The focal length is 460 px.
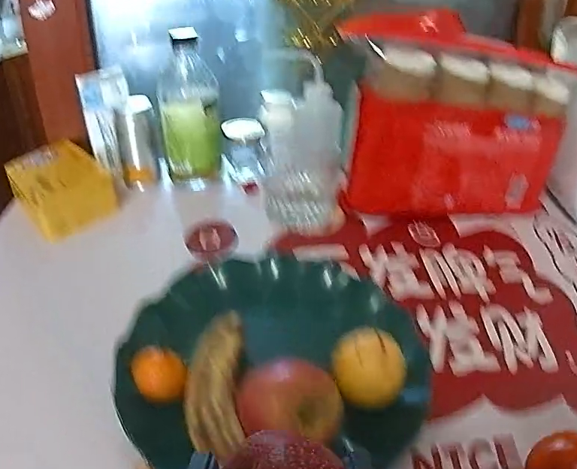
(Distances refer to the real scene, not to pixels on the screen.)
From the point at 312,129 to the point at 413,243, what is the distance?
0.18m

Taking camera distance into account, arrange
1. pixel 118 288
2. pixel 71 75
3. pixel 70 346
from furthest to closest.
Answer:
1. pixel 71 75
2. pixel 118 288
3. pixel 70 346

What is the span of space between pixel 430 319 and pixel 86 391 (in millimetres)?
311

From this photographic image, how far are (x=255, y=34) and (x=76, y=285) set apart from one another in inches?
16.08

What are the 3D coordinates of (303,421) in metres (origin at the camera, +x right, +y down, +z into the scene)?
(0.009, 0.113, 0.264)

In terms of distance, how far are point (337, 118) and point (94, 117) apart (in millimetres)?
317

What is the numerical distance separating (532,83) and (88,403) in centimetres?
56.7

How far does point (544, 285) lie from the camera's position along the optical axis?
0.46m

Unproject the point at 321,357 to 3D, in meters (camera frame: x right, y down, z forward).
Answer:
(0.027, 0.097, 0.359)

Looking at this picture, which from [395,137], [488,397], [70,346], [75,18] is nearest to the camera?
[488,397]

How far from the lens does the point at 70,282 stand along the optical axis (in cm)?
43.9

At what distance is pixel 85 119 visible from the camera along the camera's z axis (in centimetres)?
57.6

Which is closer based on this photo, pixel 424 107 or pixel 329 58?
pixel 424 107

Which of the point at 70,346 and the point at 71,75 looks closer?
the point at 70,346

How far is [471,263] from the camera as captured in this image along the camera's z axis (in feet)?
1.59

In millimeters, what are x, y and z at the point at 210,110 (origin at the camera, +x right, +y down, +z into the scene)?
(-91, -153, 541)

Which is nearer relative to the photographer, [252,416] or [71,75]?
[252,416]

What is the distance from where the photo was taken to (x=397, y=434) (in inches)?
11.53

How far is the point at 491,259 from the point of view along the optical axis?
49.4 cm

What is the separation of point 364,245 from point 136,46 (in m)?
0.41

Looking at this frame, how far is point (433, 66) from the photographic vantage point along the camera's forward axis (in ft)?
1.48

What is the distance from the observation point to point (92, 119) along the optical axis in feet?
1.89

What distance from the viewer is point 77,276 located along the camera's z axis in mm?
448
